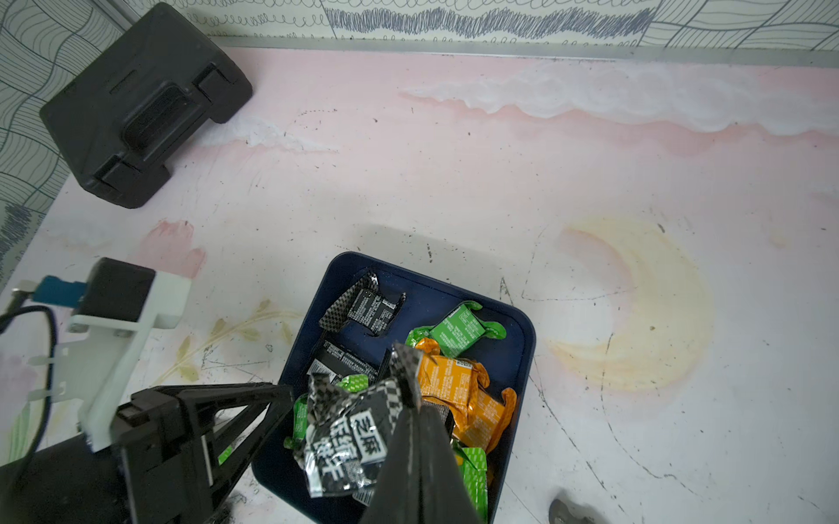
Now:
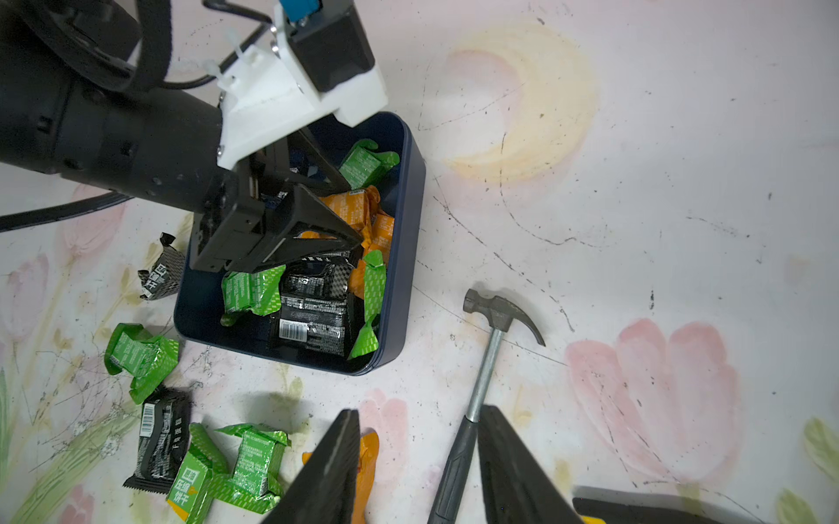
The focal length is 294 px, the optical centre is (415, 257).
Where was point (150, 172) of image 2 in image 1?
moved
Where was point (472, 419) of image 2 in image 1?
out of view
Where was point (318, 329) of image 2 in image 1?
hidden
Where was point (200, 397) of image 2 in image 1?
[240, 514]
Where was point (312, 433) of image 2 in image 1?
out of view
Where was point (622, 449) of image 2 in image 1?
out of view
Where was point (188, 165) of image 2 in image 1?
moved
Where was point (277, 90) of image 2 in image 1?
moved
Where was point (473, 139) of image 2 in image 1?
[578, 328]
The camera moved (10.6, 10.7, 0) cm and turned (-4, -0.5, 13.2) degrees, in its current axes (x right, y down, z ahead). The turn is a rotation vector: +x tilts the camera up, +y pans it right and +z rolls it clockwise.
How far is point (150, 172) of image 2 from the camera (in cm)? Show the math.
Match in image 1: it moved, so can't triangulate
Depth by eye ≈ 14.1 cm
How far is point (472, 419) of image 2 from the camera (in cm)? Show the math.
Match in image 1: out of view, so can't triangulate
Depth by eye ≈ 21.8 cm
